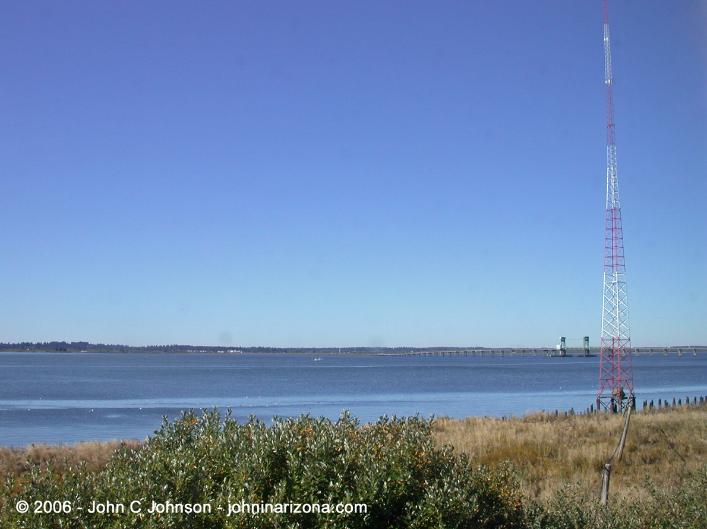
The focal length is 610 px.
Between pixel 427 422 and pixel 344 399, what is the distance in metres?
53.6

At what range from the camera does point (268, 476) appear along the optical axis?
6.47m

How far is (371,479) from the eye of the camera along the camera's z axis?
611 centimetres

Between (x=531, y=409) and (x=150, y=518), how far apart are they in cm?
4858

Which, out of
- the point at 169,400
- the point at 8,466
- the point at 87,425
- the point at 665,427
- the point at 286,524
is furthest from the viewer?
the point at 169,400

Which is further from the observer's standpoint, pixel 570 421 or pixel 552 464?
pixel 570 421

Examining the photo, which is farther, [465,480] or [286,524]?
[465,480]

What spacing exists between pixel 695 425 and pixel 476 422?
10.0 metres

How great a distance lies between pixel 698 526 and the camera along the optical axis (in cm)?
868

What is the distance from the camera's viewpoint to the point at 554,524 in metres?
8.02

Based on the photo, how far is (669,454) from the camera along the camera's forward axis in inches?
859

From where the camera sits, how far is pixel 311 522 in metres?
6.17

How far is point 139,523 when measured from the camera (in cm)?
589

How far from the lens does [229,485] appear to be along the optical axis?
6.10m

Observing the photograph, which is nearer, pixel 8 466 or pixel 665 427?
pixel 8 466

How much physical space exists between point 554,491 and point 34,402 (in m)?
59.3

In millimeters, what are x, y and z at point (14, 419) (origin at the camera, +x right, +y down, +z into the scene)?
(-24930, 11427, 44656)

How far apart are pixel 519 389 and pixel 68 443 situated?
58393 millimetres

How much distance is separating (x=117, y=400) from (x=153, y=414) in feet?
51.9

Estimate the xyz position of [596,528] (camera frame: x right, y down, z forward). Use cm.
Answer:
(317, 344, 792)

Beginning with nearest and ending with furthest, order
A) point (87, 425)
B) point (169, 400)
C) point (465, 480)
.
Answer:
1. point (465, 480)
2. point (87, 425)
3. point (169, 400)

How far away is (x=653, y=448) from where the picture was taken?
2270 cm

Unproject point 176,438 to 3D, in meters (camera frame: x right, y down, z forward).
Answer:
(-2.23, 2.20, 7.64)
